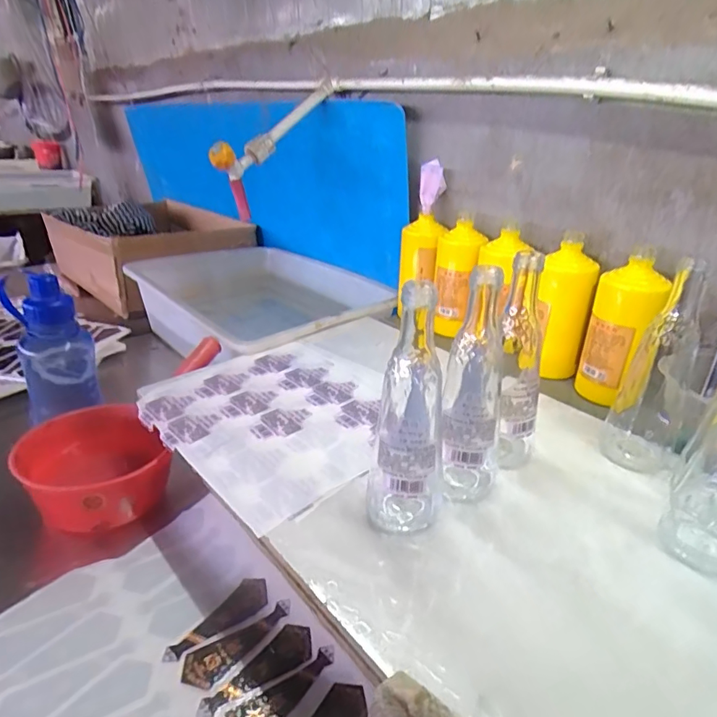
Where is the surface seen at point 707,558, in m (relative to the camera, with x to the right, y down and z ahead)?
(0.285, 0.163, 0.405)

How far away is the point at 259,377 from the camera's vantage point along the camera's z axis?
2.211ft

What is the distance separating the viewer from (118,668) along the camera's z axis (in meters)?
0.426

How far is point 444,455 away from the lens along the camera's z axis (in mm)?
448

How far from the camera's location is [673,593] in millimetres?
376

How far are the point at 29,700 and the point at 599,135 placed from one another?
0.839 m

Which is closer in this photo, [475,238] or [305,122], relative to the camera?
[475,238]

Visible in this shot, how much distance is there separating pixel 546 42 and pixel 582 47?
57 mm

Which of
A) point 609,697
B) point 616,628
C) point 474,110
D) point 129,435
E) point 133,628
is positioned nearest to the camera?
point 609,697

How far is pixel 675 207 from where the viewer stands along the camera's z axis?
602mm

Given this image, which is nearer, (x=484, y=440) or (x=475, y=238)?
(x=484, y=440)

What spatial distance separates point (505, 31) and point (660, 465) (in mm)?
665

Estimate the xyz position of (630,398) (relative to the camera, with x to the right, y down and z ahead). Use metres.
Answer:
(0.284, 0.042, 0.518)

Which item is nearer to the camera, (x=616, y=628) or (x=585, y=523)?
(x=616, y=628)

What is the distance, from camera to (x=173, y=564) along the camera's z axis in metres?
0.535

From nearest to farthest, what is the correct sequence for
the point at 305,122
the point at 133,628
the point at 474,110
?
the point at 133,628, the point at 474,110, the point at 305,122

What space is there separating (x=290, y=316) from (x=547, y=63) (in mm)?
691

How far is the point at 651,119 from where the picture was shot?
59.3 cm

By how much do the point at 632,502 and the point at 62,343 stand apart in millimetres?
668

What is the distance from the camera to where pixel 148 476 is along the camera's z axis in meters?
0.555

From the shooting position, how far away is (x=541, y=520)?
0.446m

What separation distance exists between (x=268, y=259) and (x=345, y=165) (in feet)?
0.970

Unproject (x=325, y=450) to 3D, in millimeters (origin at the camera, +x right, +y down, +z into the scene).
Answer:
(-35, 99, 530)
